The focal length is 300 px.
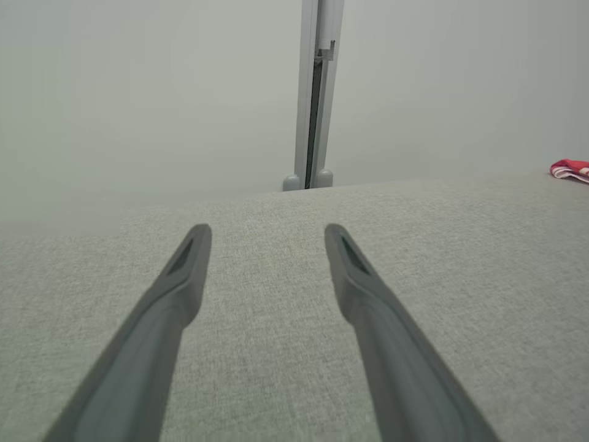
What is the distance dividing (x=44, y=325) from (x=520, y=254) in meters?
0.331

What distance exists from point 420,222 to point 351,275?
0.711ft

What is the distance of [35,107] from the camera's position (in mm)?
488

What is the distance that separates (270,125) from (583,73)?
0.816 metres

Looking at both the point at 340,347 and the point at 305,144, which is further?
the point at 305,144

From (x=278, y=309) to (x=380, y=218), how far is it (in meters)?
0.145

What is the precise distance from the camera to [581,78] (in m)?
0.779

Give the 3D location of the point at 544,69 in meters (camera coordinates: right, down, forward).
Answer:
(0.600, -0.364, 0.738)

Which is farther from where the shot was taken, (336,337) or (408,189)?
(408,189)

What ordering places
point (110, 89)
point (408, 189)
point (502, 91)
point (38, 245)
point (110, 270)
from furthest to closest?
point (502, 91), point (110, 89), point (408, 189), point (38, 245), point (110, 270)

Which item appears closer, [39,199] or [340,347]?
[340,347]

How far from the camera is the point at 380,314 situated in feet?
0.233

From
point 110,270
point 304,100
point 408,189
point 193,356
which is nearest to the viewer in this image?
point 193,356

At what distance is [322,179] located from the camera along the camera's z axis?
73.5 cm

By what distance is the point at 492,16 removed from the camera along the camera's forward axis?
0.641m

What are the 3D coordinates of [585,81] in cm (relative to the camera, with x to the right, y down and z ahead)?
(75.0, -36.0, 78.8)

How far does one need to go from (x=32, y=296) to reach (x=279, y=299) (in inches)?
6.45

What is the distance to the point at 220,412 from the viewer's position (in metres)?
0.127

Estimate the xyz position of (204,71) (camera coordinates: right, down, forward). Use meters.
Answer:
(-0.164, -0.271, 0.539)

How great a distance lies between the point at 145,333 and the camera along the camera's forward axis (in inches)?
2.59

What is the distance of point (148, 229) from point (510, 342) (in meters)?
0.277

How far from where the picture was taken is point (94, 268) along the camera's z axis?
20.9cm

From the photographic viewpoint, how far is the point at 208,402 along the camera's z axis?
130mm
